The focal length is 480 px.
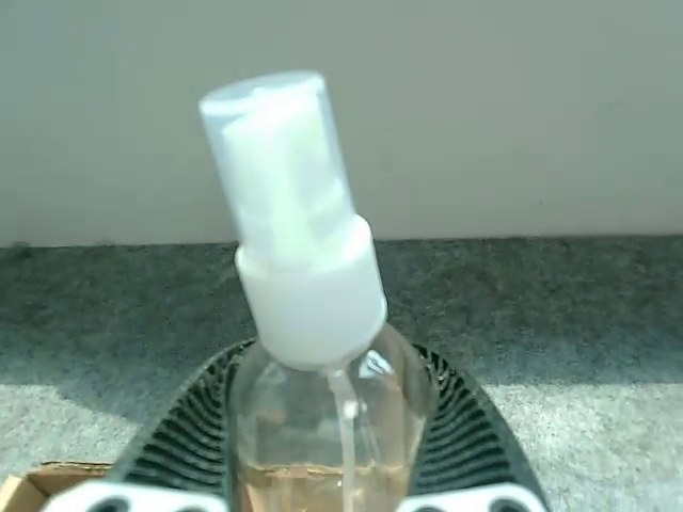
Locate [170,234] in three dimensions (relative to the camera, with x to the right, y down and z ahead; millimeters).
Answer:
(-124, -15, 326)

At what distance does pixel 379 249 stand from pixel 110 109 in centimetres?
17.7

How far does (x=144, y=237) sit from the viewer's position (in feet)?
1.08

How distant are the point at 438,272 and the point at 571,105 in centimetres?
11.6

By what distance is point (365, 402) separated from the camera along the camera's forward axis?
100mm

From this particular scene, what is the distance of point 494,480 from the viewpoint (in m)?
0.08

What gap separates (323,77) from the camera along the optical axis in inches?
9.98

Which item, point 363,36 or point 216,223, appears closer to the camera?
point 363,36

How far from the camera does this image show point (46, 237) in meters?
0.33

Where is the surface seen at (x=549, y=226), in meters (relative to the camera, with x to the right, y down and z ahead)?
(0.124, -0.019, 0.306)

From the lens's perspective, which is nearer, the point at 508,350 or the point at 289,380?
the point at 289,380

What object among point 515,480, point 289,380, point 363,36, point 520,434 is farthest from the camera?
point 363,36

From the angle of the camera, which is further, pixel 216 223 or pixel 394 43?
pixel 216 223

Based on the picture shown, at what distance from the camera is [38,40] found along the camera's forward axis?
0.25 meters

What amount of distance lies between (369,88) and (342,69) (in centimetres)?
1.7

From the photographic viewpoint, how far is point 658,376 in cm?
22.5

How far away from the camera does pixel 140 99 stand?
10.52 inches

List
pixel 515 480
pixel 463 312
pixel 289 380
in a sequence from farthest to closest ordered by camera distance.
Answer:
pixel 463 312, pixel 289 380, pixel 515 480

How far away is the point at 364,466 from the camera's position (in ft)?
0.32

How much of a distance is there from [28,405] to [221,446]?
0.671 feet

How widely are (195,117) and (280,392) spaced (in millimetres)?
214

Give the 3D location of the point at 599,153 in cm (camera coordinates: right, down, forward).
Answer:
(13.9, -5.9, 27.3)

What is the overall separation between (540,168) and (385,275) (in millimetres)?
110
